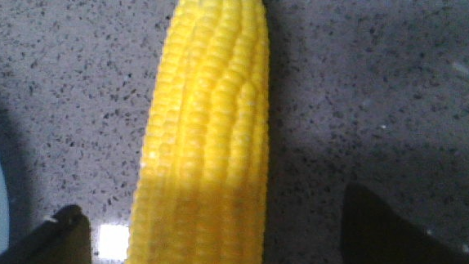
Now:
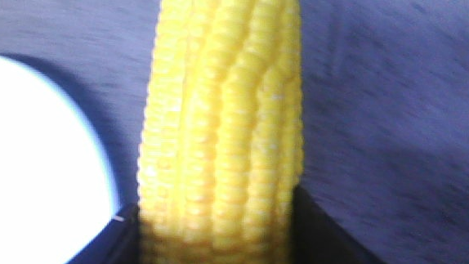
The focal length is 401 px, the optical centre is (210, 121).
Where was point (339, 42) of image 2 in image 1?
hidden
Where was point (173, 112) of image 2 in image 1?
moved
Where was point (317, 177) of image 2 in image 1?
hidden
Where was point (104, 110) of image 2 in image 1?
out of view
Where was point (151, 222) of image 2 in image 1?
moved
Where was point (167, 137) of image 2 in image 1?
moved
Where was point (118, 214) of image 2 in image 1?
on the gripper
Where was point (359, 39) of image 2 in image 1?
out of view
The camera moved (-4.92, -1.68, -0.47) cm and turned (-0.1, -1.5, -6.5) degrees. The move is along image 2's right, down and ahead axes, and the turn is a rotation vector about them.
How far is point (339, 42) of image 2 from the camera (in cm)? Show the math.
Match in image 1: hidden, so can't triangulate
Depth ≈ 19.2 cm
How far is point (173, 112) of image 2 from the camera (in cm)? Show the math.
Match in image 1: it moved, so can't triangulate
Depth ≈ 10.5 cm
